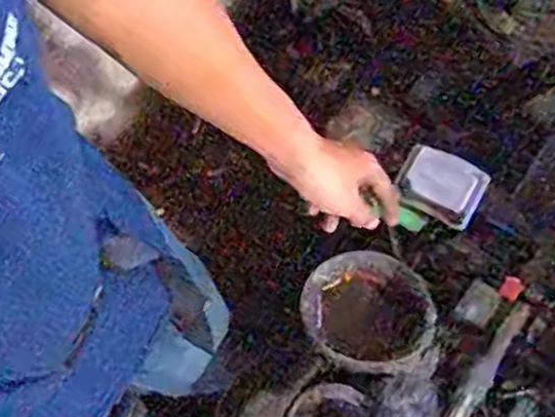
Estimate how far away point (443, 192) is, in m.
0.80
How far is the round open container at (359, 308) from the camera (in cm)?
74.0
